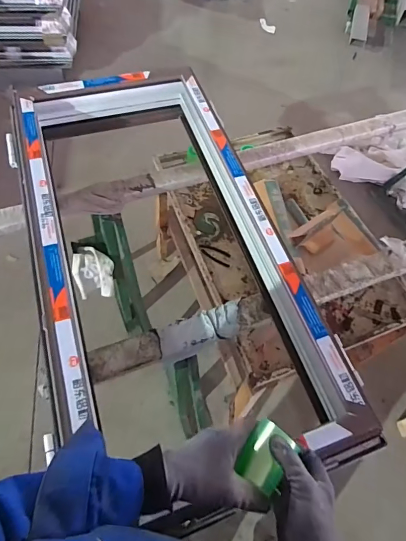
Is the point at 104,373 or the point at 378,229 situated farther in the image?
the point at 378,229

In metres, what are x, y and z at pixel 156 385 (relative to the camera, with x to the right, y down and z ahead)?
(-0.172, 0.419, 1.518)

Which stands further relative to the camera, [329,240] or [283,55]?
[283,55]

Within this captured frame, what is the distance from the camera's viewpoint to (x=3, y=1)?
1.944 metres

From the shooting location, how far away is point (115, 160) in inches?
91.21

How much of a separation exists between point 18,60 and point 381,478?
2685mm

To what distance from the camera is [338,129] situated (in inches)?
46.47

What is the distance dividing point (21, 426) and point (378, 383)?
53.46 inches

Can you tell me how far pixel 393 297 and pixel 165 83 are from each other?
0.876 meters

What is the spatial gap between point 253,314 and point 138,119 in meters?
0.637

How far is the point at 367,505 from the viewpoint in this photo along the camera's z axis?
4.630 ft

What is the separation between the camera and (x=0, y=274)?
174.3cm

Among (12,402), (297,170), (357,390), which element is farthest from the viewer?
(12,402)

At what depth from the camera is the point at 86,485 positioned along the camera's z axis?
1.434 ft

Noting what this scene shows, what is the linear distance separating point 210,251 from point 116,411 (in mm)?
693

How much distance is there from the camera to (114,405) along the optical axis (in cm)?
145.5

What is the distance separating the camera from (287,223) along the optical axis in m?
1.149

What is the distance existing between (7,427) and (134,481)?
1.320 metres

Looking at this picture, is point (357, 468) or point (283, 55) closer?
point (357, 468)

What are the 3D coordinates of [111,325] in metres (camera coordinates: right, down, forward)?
(-0.381, 0.221, 1.680)

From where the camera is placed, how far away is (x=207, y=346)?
1.566 metres

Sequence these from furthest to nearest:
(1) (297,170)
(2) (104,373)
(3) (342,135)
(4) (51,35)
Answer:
(4) (51,35)
(1) (297,170)
(3) (342,135)
(2) (104,373)

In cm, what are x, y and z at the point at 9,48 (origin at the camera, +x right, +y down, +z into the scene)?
(-110.4, -126.6, 216.2)
